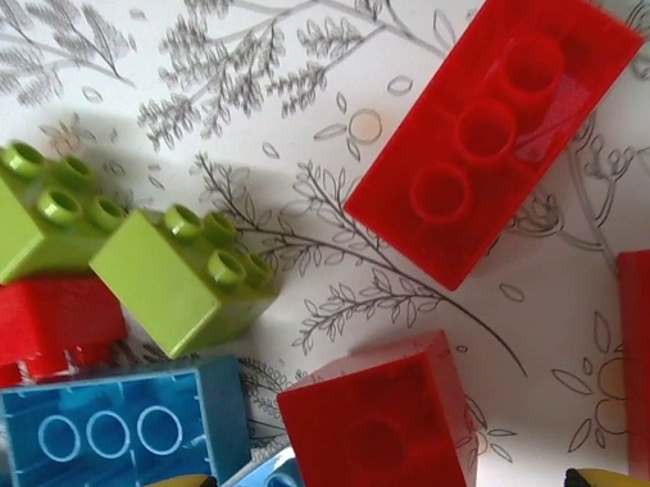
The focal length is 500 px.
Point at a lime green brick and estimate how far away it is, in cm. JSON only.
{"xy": [44, 218], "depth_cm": 12.4}
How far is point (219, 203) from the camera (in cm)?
14.5
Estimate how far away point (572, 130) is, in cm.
10.3
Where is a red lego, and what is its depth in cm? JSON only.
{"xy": [380, 426], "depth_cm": 9.9}
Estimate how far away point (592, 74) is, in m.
0.102
